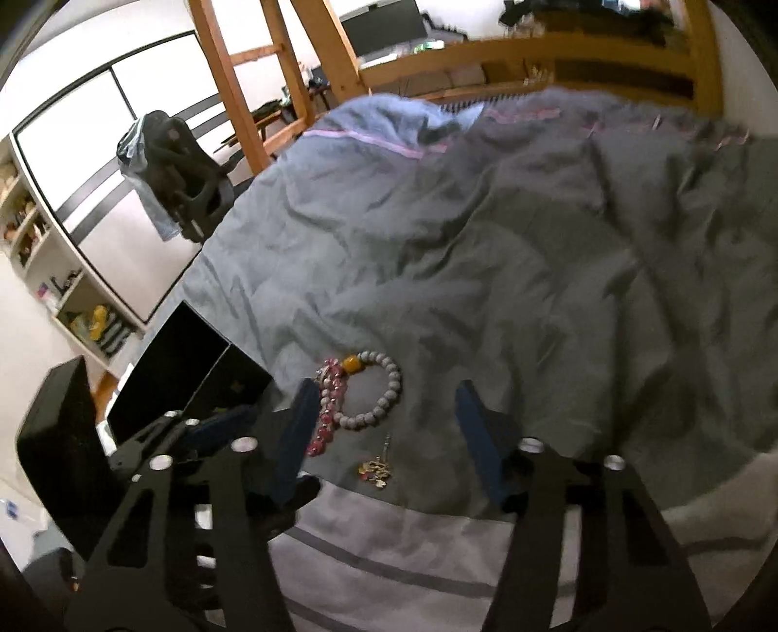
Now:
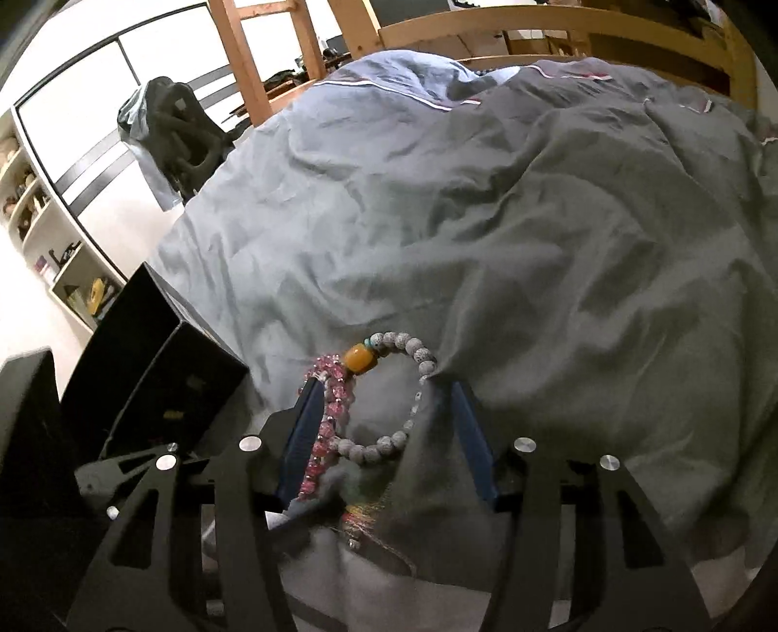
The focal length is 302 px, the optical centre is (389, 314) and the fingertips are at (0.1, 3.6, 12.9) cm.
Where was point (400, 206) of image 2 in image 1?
[375, 253]
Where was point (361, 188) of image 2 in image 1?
[346, 238]
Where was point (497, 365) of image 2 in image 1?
[440, 372]
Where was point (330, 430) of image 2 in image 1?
[333, 407]
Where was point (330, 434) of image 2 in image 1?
[333, 411]
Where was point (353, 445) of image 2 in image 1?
[348, 418]
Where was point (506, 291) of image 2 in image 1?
[446, 318]
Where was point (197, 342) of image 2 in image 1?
[239, 358]
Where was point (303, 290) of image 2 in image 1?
[310, 320]
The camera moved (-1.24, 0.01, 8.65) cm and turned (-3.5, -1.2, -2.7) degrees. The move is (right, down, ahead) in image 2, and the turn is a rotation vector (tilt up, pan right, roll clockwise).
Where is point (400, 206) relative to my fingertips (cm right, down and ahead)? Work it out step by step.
Same point in image 1: (375, 253)
Lens distortion: too large to triangulate
Depth by eye ≈ 22.1 cm
Right of the camera ≈ 0.9 cm
Down from the camera ≈ -8.3 cm
From the fingertips = (right, down, depth) - fingertips = (0.9, -8.3, 22.1) - (0.1, 3.6, 12.9) = (0.8, -11.9, 9.2) cm
Would the fingertips close on that exact spot? no
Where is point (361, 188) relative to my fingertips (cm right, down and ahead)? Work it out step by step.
Same point in image 1: (346, 238)
Lens distortion: too large to triangulate
Depth by eye ≈ 23.9 cm
Right of the camera ≈ -2.3 cm
Down from the camera ≈ -10.7 cm
From the fingertips = (right, down, depth) - fingertips = (-2.3, -10.7, 23.9) - (0.1, 3.6, 12.9) = (-2.4, -14.3, 11.0) cm
Would the fingertips close on that exact spot? no
